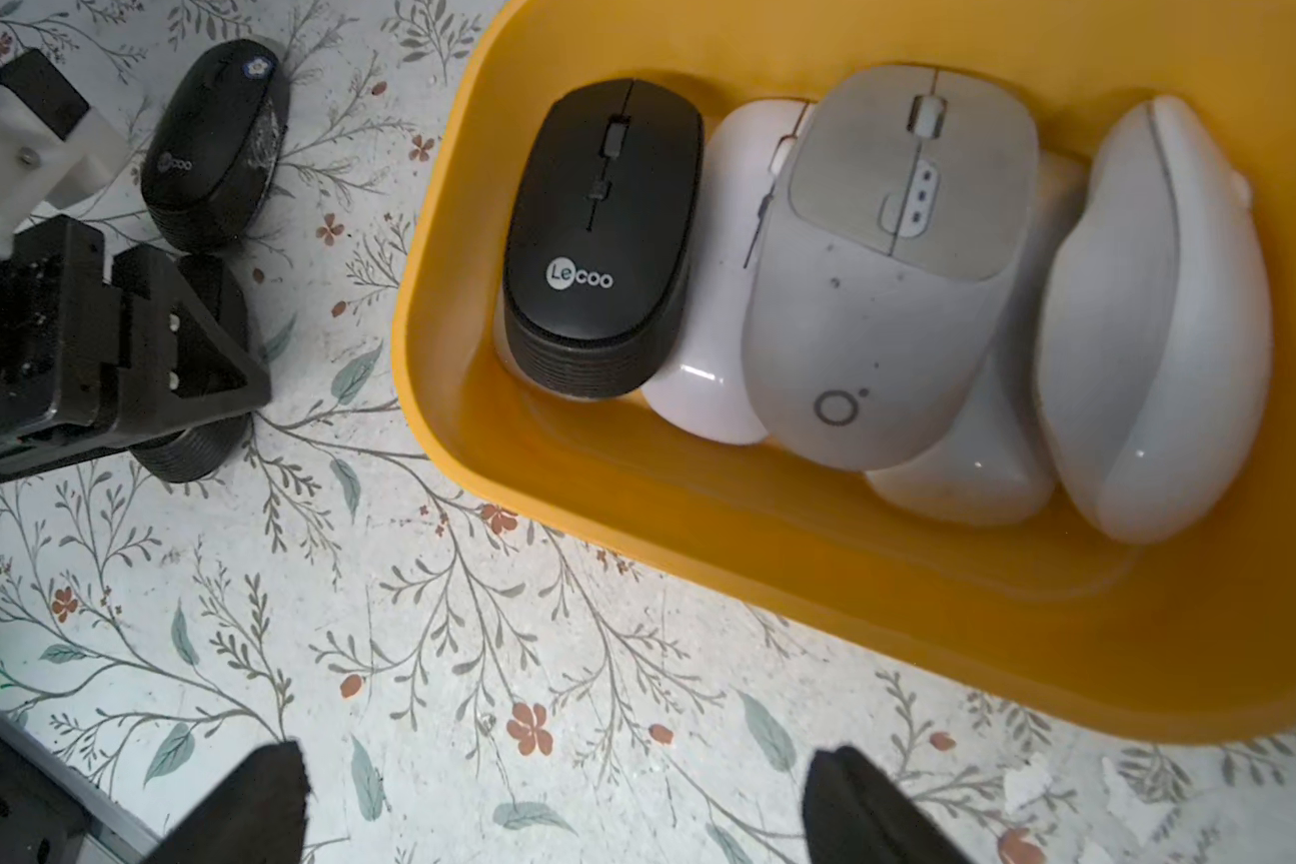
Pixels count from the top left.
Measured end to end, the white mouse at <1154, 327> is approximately 10.6 cm.
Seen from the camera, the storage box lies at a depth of 16.3 cm.
